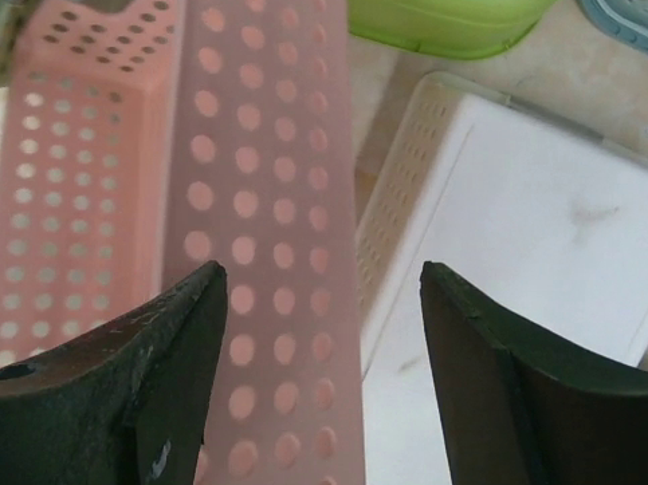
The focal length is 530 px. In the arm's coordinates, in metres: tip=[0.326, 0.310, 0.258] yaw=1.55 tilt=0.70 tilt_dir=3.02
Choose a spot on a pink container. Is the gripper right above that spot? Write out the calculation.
Pink container: pixel (228, 161)
Going straight down, the gripper lands at: (317, 238)
Error right in the image ≈ -0.029 m
Error up in the image ≈ 0.028 m
Image right, in the arm's axes = (cos(yaw), sin(yaw)) = (cos(1.55), sin(1.55)) = (0.021, 1.000)
Image up, in the arm's axes = (-sin(yaw), cos(yaw)) = (-1.000, 0.021)
Move = error right × image right + error up × image up = -0.029 × (0.021, 1.000) + 0.028 × (-1.000, 0.021) = (-0.029, -0.028) m
Target = tip + move = (0.326, 0.310) + (-0.029, -0.028) = (0.297, 0.282) m
Length of the move = √((-0.029)² + (-0.028)²) = 0.040 m
Lined up (within 0.02 m)? 0.040 ≥ 0.02, so no
